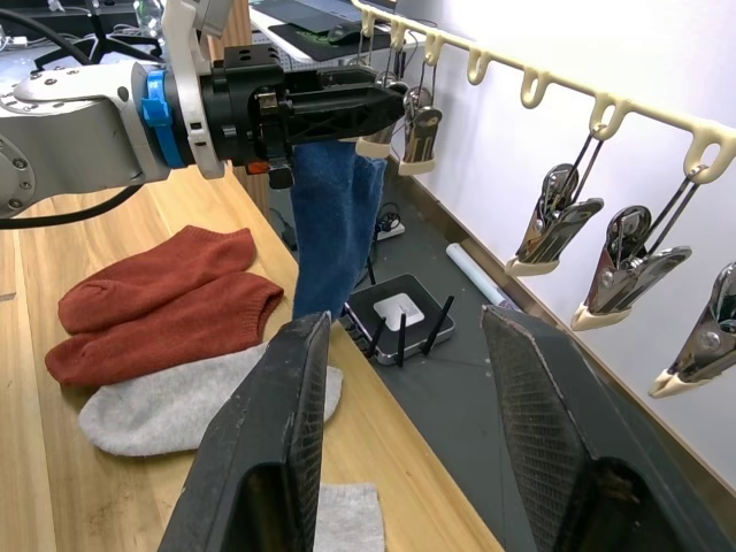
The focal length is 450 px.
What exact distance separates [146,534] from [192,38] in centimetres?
29.1

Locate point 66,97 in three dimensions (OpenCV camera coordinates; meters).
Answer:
(-0.140, -0.083, 0.202)

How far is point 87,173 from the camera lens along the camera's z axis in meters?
0.218

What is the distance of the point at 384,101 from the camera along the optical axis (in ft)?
0.754

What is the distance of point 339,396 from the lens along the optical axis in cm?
35.9

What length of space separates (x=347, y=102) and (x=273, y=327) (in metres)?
0.239

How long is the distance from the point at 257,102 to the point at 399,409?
251mm

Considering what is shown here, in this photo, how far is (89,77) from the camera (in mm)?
213

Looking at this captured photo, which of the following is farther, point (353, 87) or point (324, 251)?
point (324, 251)

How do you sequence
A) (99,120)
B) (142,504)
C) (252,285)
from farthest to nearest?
(252,285) > (142,504) > (99,120)

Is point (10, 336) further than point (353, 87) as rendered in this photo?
Yes

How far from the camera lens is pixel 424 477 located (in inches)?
12.52

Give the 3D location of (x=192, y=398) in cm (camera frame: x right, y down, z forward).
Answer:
(-13.6, 9.4, 33.9)

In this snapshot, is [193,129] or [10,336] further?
[10,336]

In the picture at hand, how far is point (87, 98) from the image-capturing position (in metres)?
0.203

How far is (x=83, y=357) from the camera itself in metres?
0.349

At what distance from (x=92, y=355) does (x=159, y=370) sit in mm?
53

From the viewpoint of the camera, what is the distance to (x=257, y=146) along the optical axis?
0.229m

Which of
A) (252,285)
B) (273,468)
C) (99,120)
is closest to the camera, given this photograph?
(273,468)

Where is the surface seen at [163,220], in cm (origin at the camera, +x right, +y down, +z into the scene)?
(-23.4, -6.3, 50.3)

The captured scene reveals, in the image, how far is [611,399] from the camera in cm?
6.4

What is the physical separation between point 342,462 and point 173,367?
0.156m

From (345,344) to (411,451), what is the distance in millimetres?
110
